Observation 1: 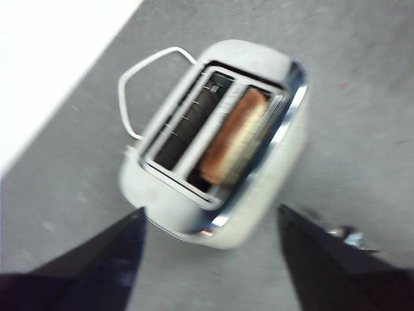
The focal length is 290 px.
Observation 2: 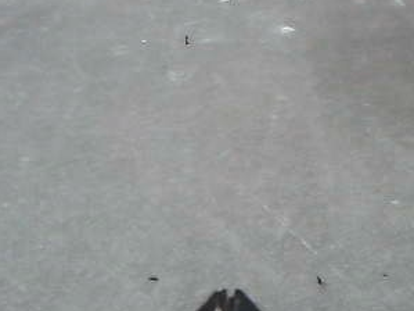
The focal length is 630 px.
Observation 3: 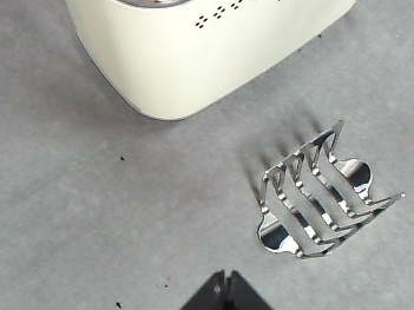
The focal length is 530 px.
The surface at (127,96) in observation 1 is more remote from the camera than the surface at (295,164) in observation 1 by 15.2 centimetres.
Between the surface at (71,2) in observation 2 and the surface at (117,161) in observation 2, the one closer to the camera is the surface at (117,161) in observation 2.
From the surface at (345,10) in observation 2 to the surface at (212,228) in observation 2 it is 27.8 centimetres.
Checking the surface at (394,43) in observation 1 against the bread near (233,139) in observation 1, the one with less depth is the bread near (233,139) in observation 1.
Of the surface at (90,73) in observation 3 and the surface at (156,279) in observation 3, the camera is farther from the surface at (90,73) in observation 3.
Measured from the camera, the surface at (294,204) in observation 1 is 47.4 centimetres away.
